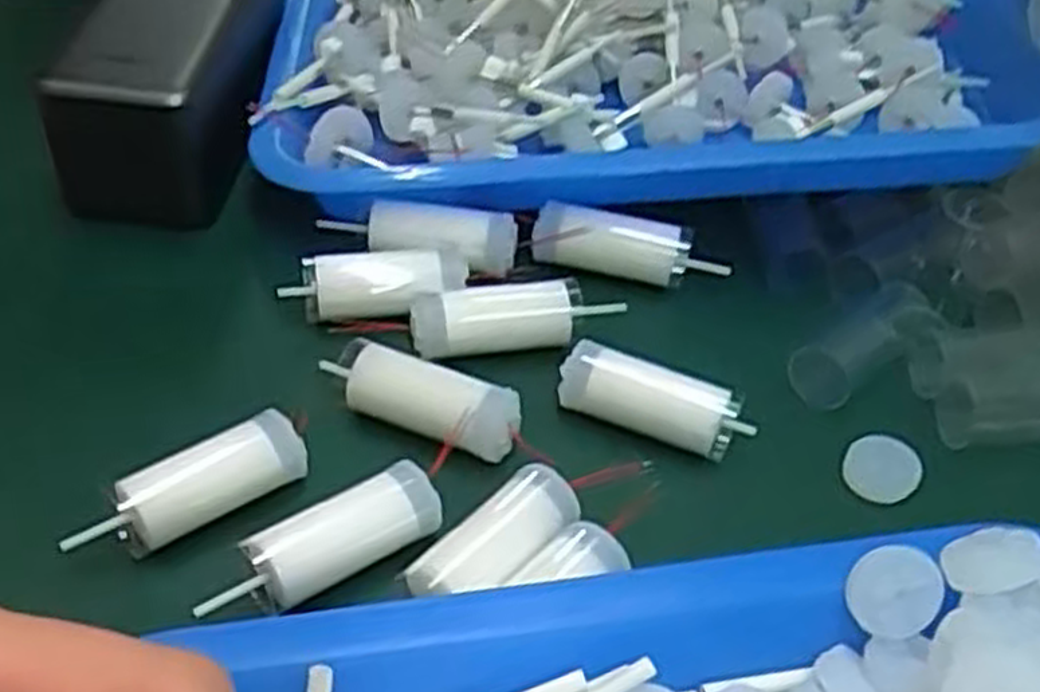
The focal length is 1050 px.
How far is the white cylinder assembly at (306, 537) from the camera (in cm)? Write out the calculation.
Endpoints: (192, 614), (437, 490)
Real size ~ 7.0 cm
Size in pixels = sqrt((437 - 192)**2 + (614 - 490)**2) = 275 px
Distance = focal length * real size / size in pixels = 1050 * 7.0 / 275 = 26.7 cm
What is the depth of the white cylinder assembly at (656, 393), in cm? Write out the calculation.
Endpoints: (560, 366), (754, 436)
Real size ~ 6.1 cm
Size in pixels = sqrt((754 - 560)**2 + (436 - 366)**2) = 206 px
Distance = focal length * real size / size in pixels = 1050 * 6.1 / 206 = 31.1 cm
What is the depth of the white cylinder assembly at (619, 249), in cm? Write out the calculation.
Endpoints: (532, 229), (732, 269)
Real size ~ 6.9 cm
Size in pixels = sqrt((732 - 532)**2 + (269 - 229)**2) = 204 px
Distance = focal length * real size / size in pixels = 1050 * 6.9 / 204 = 35.5 cm
